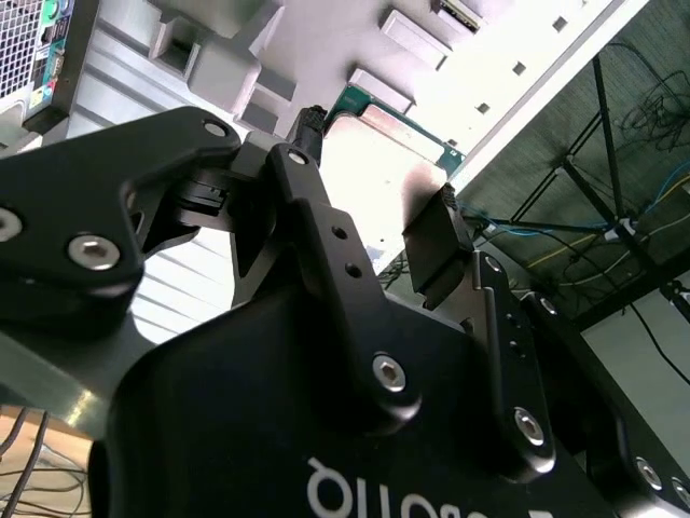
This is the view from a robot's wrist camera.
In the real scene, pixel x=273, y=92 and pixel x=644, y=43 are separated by 121.6 cm, point to point.
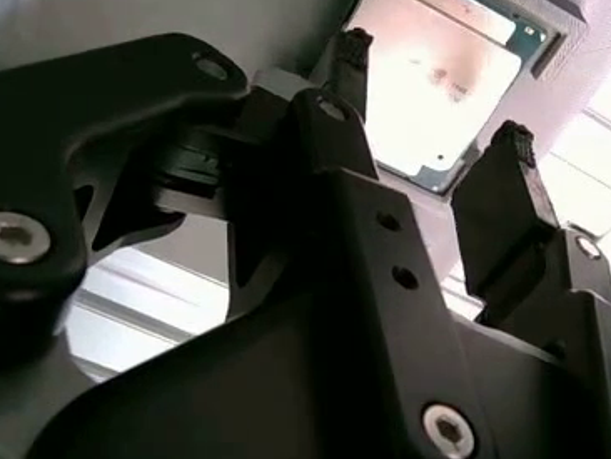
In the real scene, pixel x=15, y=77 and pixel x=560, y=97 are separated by 13.7 cm, point to point.
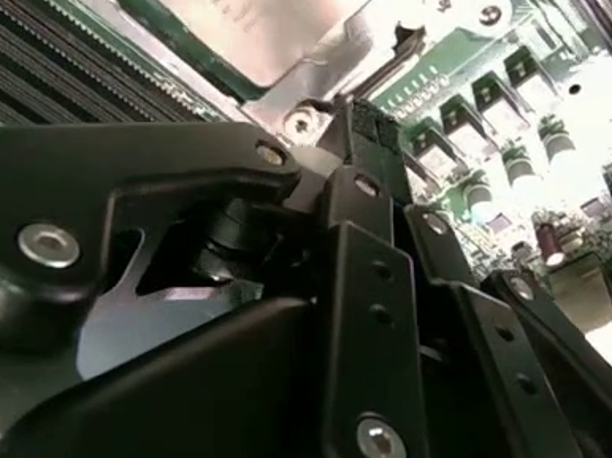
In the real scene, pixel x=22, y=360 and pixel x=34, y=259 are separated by 1.3 cm, point to point.
